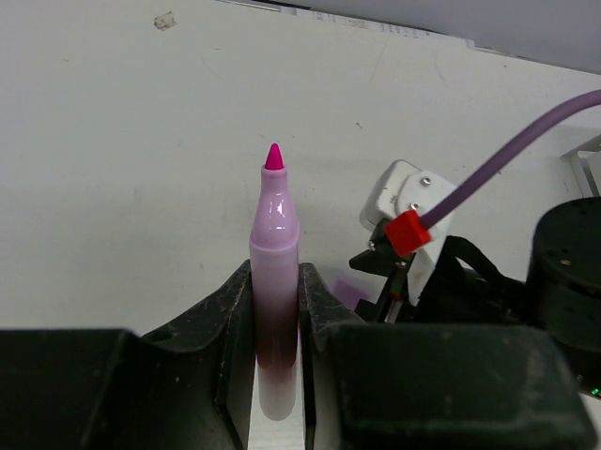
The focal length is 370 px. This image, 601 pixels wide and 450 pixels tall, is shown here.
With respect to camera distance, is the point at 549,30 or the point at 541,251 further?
the point at 549,30

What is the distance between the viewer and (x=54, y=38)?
0.40 meters

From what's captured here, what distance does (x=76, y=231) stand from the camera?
13.22 inches

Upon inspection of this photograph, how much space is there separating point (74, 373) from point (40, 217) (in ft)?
1.19

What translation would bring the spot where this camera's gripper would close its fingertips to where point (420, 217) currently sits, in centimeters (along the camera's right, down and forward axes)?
(7.2, -2.3, 4.5)

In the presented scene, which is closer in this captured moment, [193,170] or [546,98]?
[193,170]

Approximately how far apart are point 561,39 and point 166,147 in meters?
0.66

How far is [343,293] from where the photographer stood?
379mm

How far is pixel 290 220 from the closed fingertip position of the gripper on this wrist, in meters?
0.05

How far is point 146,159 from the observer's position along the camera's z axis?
0.38m

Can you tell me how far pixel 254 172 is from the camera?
1.317 feet

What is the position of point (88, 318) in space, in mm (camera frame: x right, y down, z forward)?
(-176, 77, 314)

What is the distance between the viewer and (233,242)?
1.211 ft

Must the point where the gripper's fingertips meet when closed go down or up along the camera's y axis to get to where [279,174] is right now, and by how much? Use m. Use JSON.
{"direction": "up", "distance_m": 0.031}

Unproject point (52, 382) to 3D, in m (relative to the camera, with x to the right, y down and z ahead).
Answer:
(-0.022, 0.014, 0.033)

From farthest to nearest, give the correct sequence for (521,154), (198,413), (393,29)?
(393,29)
(521,154)
(198,413)

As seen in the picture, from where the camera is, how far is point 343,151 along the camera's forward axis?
0.44 meters

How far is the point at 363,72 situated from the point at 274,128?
0.16 m

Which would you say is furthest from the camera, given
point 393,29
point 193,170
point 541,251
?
point 393,29

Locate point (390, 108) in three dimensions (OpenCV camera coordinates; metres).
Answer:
(0.127, -0.158, 0.483)

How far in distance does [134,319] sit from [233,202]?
0.475ft

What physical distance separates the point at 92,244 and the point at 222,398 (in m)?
0.30

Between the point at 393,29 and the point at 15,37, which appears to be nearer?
the point at 15,37

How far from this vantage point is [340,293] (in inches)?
14.90

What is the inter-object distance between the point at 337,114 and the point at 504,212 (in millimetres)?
249

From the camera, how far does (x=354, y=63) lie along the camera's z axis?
0.49 metres

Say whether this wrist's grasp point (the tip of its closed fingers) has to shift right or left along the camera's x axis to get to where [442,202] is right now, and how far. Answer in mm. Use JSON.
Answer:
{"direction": "right", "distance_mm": 83}
